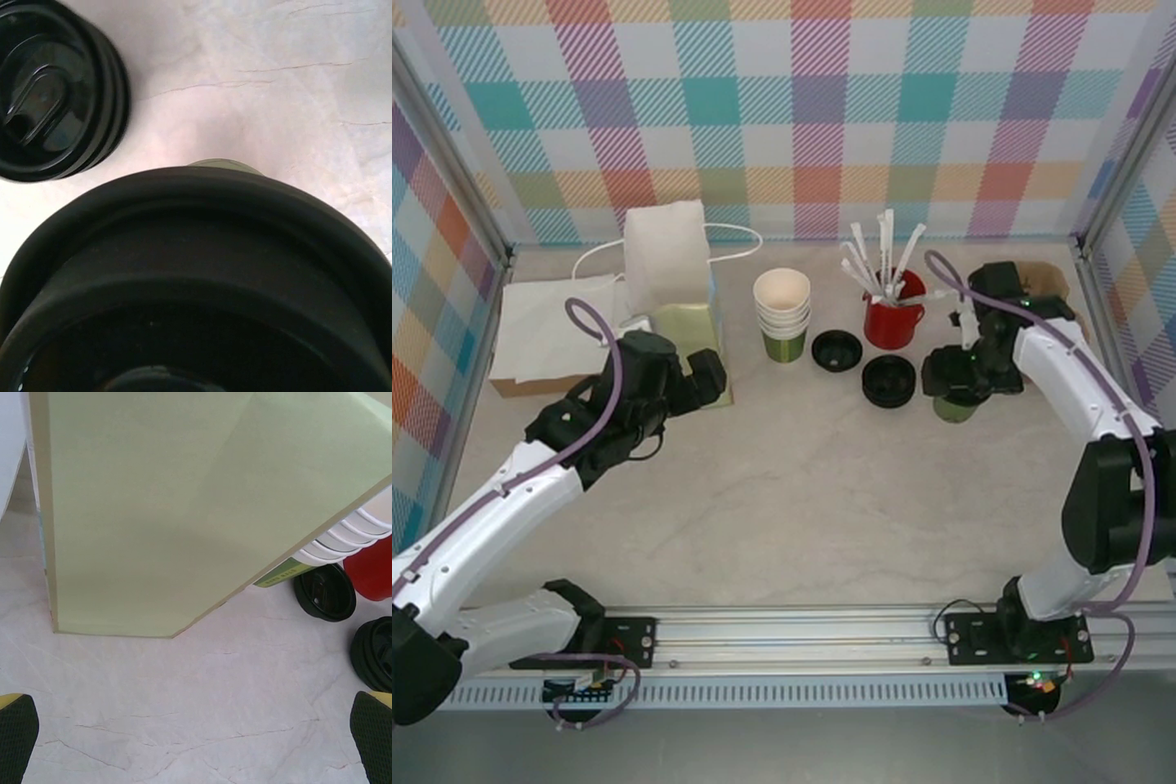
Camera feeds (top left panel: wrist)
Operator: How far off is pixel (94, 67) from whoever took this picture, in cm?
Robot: roughly 14.4cm
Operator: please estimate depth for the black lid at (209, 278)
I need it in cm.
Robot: roughly 4.4cm
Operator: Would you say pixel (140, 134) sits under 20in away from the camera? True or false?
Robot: true
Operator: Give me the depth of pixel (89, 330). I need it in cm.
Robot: roughly 4.9cm
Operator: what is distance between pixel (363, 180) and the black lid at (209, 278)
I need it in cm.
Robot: roughly 18.2cm
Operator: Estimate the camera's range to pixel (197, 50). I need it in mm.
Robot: roughly 188mm
